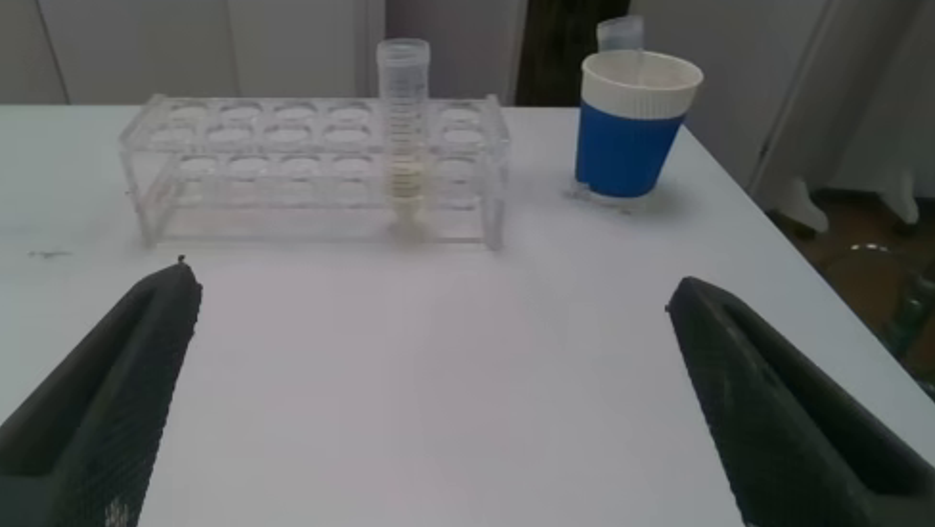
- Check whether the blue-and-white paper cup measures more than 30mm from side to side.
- yes
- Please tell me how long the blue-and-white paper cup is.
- 102mm
